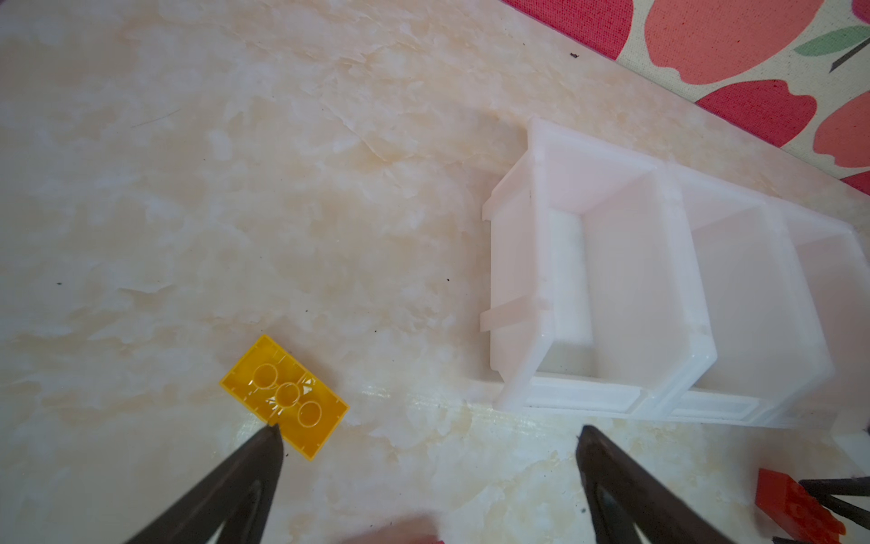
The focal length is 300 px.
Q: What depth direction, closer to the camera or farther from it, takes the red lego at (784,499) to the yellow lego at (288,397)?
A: Closer.
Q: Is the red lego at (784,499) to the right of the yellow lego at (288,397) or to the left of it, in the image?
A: Right.
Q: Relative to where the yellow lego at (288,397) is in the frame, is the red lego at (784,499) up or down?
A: Down.
